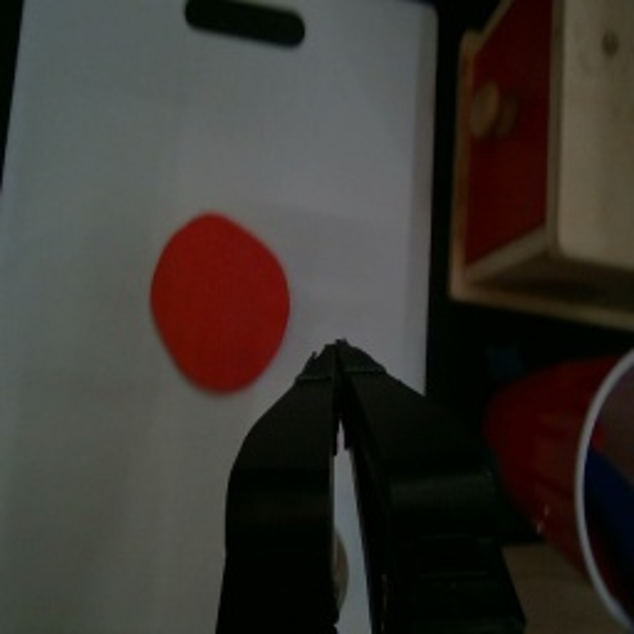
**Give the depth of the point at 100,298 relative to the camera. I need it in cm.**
Approximately 24.9 centimetres.

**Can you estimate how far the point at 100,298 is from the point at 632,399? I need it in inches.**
Approximately 13.0 inches.

